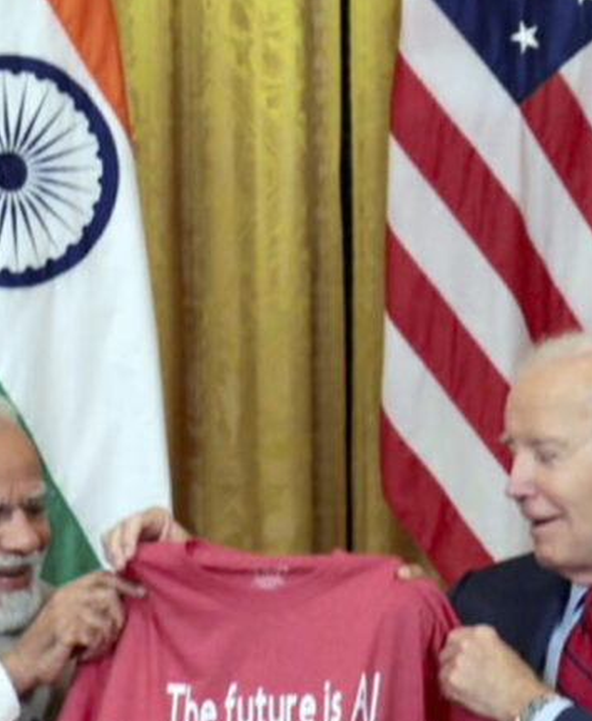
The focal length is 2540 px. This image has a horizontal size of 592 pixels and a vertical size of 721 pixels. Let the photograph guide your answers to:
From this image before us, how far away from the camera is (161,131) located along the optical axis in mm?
5307

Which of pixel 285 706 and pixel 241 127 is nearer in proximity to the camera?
pixel 285 706

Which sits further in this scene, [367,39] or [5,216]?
[367,39]

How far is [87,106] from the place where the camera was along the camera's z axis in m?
4.35

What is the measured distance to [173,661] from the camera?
10.3 feet

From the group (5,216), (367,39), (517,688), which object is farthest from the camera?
(367,39)

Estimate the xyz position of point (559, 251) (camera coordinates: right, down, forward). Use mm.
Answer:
(469, -193, 4519)

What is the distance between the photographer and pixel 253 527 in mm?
5310

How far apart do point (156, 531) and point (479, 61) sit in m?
1.52

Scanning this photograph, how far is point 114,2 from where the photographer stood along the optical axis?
5.31 meters

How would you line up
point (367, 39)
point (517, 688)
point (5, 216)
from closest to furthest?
point (517, 688) < point (5, 216) < point (367, 39)

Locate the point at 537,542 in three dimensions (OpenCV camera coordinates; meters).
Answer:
(0.30, 0.23, 3.20)

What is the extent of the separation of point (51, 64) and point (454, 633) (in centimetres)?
166

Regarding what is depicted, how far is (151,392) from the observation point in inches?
172

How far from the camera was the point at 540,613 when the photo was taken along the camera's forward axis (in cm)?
328

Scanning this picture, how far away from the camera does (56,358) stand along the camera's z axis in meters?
4.37

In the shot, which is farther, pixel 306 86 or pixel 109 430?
pixel 306 86

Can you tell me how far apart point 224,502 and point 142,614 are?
2.15 metres

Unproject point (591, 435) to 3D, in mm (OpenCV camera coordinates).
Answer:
(366, 93, 3163)

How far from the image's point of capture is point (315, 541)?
539 cm

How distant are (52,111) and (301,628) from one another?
1.50 meters

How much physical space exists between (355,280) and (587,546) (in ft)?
7.30

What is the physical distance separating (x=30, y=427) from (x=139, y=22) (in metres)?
1.24
